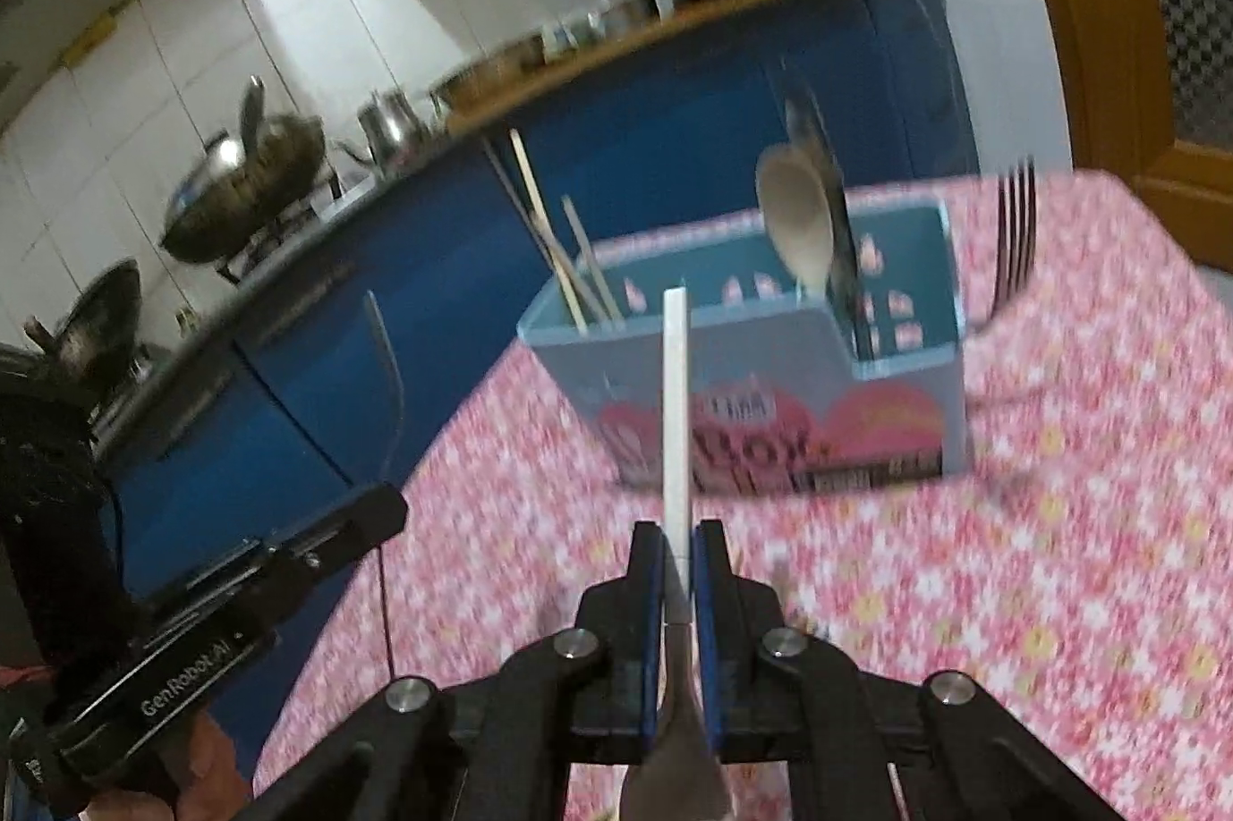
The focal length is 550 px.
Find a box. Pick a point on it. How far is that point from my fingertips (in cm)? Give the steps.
Where the fingertips would meet: pixel (677, 551), depth ~ 12.9 cm
Box: pixel (787, 412), depth ~ 23.0 cm
Forward = object depth - fingertip depth = 23.0 - 12.9 = 10.1 cm
Right of the fingertips ~ 4.8 cm
Down from the fingertips ~ -3.1 cm
Straight-line distance = sqrt(forward**2 + right**2 + down**2) = sqrt(10.1**2 + 4.8**2 + (-3.1)**2) = 11.6 cm
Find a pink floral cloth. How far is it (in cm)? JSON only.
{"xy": [1036, 579], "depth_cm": 17.4}
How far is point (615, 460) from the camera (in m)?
0.299
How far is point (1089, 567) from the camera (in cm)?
16.5
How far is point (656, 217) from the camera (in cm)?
77.5
